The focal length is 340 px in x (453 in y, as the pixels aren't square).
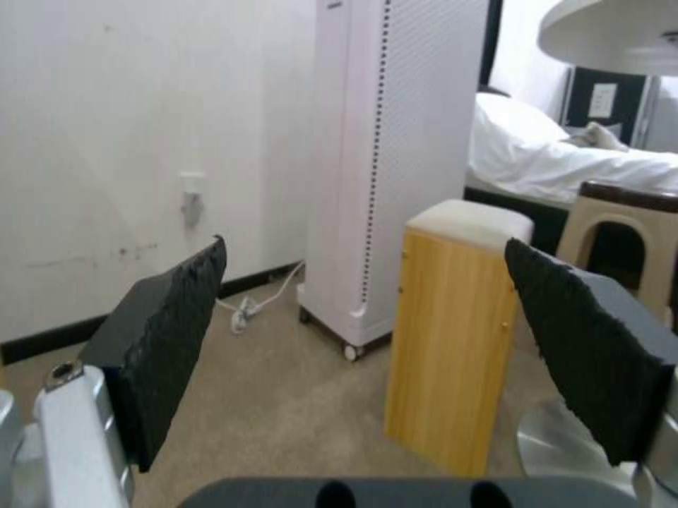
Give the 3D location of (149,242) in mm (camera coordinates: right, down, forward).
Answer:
(-646, -25, 1175)

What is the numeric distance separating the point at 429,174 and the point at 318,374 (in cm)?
59.4

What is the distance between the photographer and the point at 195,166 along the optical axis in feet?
4.039

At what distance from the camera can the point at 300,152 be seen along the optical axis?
1538mm

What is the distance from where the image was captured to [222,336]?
116.1 centimetres

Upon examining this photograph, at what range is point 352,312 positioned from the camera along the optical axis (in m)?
1.063

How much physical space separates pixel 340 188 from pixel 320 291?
0.941 ft

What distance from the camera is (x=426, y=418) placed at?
31.17 inches

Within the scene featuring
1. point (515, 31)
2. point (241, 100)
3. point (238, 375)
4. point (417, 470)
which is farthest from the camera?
point (515, 31)

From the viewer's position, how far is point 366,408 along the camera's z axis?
0.941 m

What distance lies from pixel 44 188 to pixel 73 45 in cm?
30.5

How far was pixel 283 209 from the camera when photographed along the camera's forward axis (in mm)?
1540

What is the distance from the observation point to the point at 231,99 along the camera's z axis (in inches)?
49.96

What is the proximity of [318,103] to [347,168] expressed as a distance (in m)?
0.197

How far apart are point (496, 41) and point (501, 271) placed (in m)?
2.457

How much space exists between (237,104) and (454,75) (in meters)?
0.773

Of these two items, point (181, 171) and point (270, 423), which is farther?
point (181, 171)

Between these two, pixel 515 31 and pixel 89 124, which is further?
pixel 515 31

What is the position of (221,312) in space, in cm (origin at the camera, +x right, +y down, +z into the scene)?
(-43.5, 17.0, 128.3)

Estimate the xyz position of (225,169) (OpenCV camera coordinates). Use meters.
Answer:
(-0.428, -0.236, 1.311)

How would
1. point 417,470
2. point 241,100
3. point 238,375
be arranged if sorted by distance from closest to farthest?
point 417,470 < point 238,375 < point 241,100

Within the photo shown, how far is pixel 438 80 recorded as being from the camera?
1045mm
